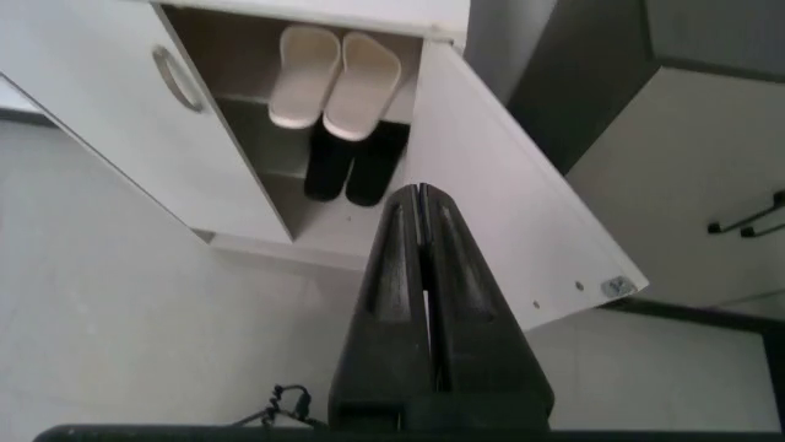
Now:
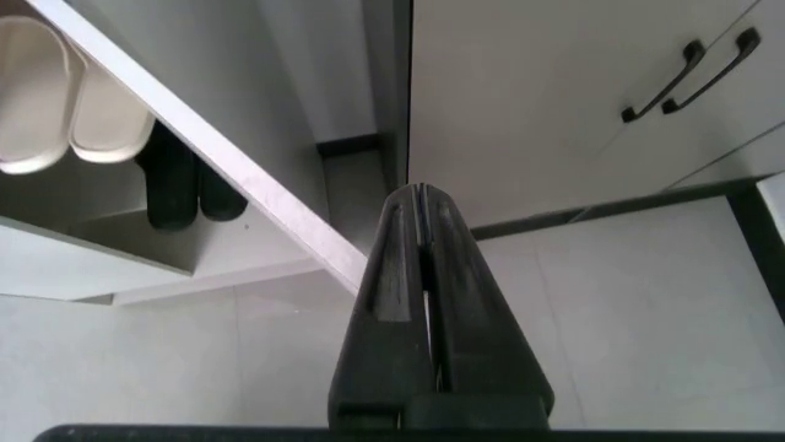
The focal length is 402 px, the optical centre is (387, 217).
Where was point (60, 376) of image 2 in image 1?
[149, 288]
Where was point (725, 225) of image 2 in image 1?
[755, 362]
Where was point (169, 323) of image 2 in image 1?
[251, 276]
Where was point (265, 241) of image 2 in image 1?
[362, 235]
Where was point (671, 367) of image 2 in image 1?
out of view
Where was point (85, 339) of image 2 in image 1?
[178, 265]
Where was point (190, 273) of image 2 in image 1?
[293, 239]
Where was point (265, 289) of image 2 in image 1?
[339, 276]
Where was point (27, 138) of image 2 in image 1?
[295, 105]
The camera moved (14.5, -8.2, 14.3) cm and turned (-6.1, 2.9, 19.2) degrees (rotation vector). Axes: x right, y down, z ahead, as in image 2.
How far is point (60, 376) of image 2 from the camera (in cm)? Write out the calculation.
In image 1: (149, 288)
Lens distortion: small
Corrected for the turn = (149, 288) rotated by (6.1, -2.9, -19.2) degrees = (157, 324)
Parallax in x = 157 - 60 = 97 px
Pixels from centre = 157 - 387 = -230 px
Depth = (focal length · move right - pixels from centre · move ahead) / parallax = (402 · 14.5 - (-230) · 14.3) / 97 = (5829 - (-3289)) / 97 = 9118 / 97 = 94.0 cm
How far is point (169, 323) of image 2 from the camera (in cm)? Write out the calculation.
In image 1: (251, 276)
Lens distortion: small
Corrected for the turn = (251, 276) rotated by (6.1, -2.9, -19.2) degrees = (251, 279)
Parallax in x = 251 - 169 = 82 px
Pixels from centre = 251 - 387 = -136 px
Depth = (focal length · move right - pixels from centre · move ahead) / parallax = (402 · 14.5 - (-136) · 14.3) / 82 = (5829 - (-1944.8)) / 82 = 7773.8 / 82 = 94.8 cm
